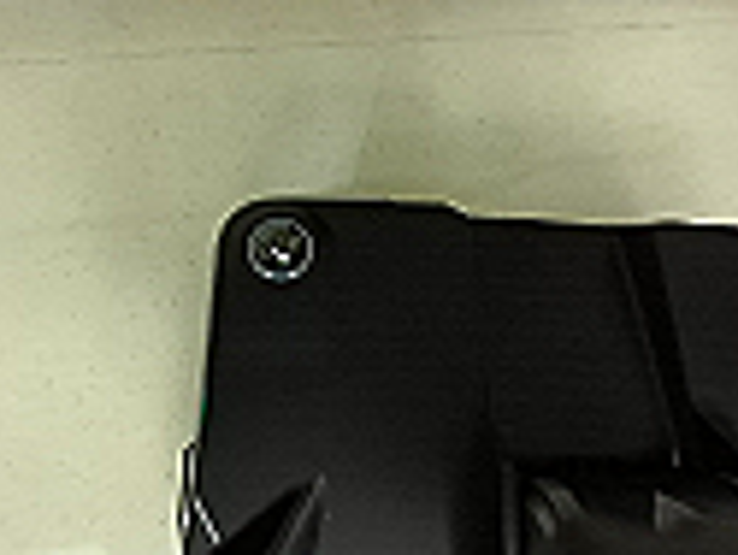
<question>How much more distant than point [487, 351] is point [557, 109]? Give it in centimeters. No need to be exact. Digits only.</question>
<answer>39</answer>
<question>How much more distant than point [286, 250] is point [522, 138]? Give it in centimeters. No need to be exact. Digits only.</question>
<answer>39</answer>
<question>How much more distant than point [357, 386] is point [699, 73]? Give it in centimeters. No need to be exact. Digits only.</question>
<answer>50</answer>
